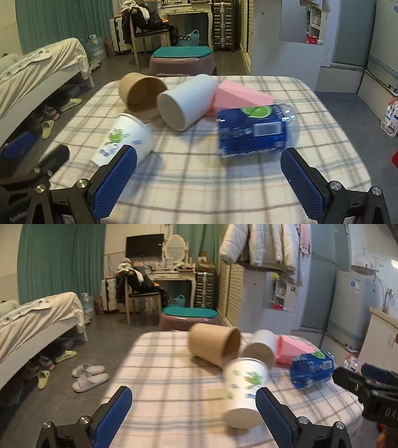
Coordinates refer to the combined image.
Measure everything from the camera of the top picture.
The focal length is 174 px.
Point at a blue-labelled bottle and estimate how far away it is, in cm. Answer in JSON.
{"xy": [252, 130], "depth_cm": 20.4}
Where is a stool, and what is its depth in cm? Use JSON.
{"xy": [182, 62], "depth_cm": 76.7}
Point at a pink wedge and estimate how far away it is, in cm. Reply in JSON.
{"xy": [240, 96], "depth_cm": 27.9}
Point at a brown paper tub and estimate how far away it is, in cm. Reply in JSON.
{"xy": [142, 94], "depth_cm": 33.8}
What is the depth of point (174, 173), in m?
0.216
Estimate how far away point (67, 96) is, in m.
1.377
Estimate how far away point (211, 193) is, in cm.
18.9
